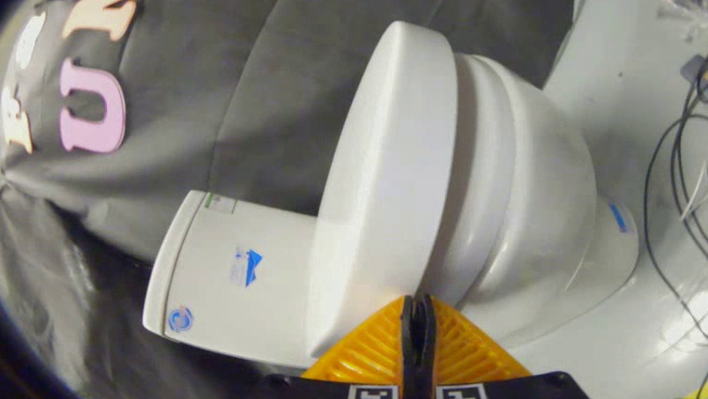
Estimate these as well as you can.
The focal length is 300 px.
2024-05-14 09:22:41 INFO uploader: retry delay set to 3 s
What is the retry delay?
3 s

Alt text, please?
A small white toilet with blue stickers in front of an orange and black gripper.

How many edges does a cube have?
12 edges

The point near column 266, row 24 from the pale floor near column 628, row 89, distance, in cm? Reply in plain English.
My estimate is 76.0 centimeters.

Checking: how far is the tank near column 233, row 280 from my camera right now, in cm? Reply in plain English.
I'd say 46.8 centimeters.

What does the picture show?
A robot gripper's orange fingertips are near a white toilet, with dark sheeting and colourful letters on one side and loose cables on the other.

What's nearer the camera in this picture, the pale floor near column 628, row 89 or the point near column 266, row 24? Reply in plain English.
The pale floor sits closer.

